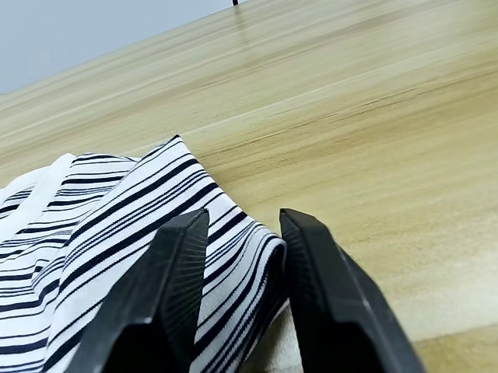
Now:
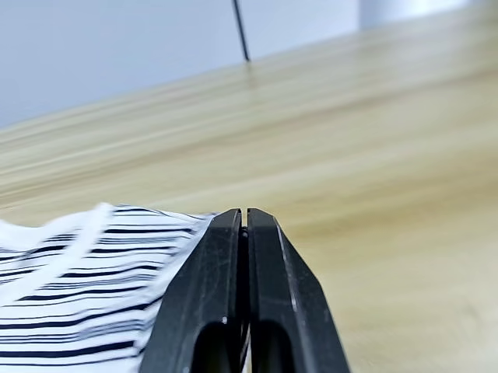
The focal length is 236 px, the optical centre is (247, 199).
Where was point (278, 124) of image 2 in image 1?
[271, 57]
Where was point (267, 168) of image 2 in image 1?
[260, 101]
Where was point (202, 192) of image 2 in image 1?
[189, 133]
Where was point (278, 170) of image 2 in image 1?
[274, 101]
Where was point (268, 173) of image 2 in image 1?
[261, 106]
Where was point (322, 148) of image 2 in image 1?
[323, 73]
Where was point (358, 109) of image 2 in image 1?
[363, 30]
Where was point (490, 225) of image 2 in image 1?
out of view
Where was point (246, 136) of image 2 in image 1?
[236, 74]
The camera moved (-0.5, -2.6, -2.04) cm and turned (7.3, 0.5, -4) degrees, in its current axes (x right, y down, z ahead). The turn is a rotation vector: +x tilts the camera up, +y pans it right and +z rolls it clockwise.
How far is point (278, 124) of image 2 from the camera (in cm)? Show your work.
Same point in image 1: (271, 57)
Lens distortion: small
Corrected for the turn = (271, 57) rotated by (-7.3, -0.5, 4) degrees = (276, 97)
Disparity in y = 97 - 124 = -27 px
Pixels from centre = 97 - 199 = -102 px
Depth = (focal length * move down - pixels from centre * move ahead) / disparity = (236 * (-2.6) - (-102) * (-2.04)) / (-27) = (-613.6 - 208.08) / (-27) = -821.68 / (-27) = 30.4 cm
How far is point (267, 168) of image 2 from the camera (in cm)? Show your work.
Same point in image 1: (260, 101)
Lens distortion: small
Corrected for the turn = (260, 101) rotated by (-7.3, -0.5, 4) degrees = (263, 136)
Disparity in y = 136 - 168 = -32 px
Pixels from centre = 136 - 199 = -63 px
Depth = (focal length * move down - pixels from centre * move ahead) / disparity = (236 * (-2.6) - (-63) * (-2.04)) / (-32) = (-613.6 - 128.52) / (-32) = -742.12 / (-32) = 23.2 cm
